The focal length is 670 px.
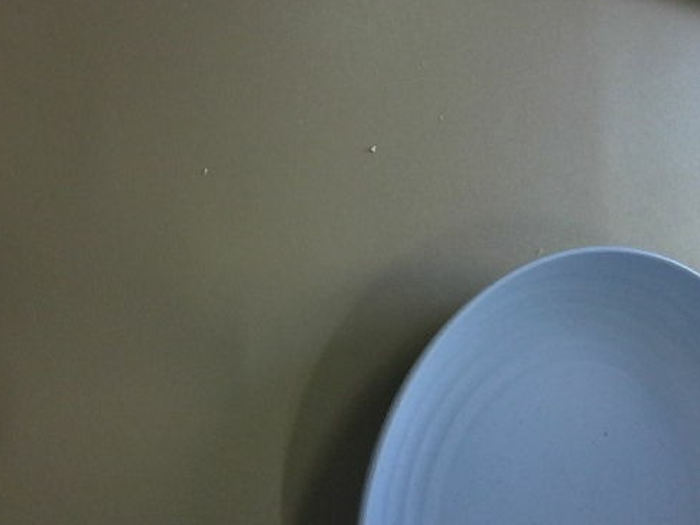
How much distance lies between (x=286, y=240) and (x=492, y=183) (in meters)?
0.095

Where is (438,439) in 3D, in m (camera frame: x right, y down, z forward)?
(0.033, 0.066, 0.252)

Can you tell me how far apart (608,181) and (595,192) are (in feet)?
0.033

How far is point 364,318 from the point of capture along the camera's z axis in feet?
0.828

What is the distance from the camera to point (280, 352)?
0.239m

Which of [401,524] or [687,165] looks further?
[687,165]

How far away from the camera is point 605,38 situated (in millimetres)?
315

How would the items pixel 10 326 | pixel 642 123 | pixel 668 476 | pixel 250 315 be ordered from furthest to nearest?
1. pixel 642 123
2. pixel 668 476
3. pixel 250 315
4. pixel 10 326

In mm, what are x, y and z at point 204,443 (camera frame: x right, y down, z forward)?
(-48, 60, 225)

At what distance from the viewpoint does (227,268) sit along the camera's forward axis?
234mm

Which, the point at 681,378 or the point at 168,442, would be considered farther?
the point at 681,378

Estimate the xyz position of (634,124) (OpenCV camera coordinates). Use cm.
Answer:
(13.5, -6.6, 31.6)

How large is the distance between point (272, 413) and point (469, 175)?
0.408ft

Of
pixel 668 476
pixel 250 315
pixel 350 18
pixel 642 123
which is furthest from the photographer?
pixel 642 123

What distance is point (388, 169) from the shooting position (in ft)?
0.863

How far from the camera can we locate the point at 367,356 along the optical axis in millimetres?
251

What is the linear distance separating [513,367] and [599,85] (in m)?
0.141

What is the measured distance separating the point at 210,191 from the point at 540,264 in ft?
0.406

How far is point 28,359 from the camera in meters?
0.208

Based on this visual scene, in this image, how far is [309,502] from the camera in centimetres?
23.7

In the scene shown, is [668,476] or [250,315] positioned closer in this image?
[250,315]

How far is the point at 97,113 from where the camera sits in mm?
222

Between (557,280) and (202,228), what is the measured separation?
13.8 cm
